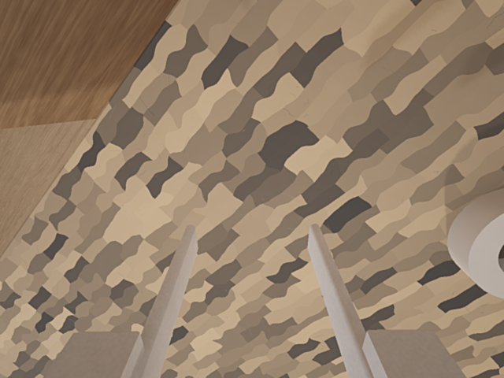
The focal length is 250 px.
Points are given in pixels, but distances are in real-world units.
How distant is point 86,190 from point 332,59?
6.85 inches

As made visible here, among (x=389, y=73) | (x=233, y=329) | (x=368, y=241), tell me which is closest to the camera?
(x=389, y=73)

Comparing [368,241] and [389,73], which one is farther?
[368,241]

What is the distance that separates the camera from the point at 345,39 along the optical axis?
0.407ft

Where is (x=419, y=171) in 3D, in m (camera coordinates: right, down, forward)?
(0.093, -0.009, 0.140)

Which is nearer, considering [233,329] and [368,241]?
[368,241]

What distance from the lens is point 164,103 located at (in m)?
0.147

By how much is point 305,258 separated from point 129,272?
133 mm

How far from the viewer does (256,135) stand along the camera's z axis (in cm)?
14.6

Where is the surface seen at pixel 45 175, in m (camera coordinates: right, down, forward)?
(-0.881, -0.059, 1.080)

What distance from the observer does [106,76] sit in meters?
0.656

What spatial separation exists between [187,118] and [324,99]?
0.078m

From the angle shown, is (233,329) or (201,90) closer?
(201,90)

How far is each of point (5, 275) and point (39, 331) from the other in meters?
0.063

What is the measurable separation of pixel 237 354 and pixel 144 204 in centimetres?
14.4

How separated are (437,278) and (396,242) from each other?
0.038 metres

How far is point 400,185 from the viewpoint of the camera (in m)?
0.144

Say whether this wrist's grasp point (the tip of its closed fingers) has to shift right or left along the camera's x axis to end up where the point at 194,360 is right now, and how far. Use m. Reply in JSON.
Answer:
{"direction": "left", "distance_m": 0.050}

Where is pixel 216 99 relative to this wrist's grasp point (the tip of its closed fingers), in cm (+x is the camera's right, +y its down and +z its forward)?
(-2.0, -7.0, 3.8)

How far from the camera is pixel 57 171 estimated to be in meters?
1.065

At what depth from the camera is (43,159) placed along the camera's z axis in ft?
3.461

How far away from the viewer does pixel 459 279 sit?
15.9 cm

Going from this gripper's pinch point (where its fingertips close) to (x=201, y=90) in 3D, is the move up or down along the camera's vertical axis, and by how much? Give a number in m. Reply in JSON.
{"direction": "up", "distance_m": 0.074}

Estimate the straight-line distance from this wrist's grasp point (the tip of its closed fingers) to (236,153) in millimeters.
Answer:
63

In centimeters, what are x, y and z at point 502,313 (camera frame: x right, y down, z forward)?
(16.1, 8.0, 16.3)

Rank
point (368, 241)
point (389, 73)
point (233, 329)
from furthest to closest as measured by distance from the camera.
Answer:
1. point (233, 329)
2. point (368, 241)
3. point (389, 73)

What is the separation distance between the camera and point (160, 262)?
186 millimetres
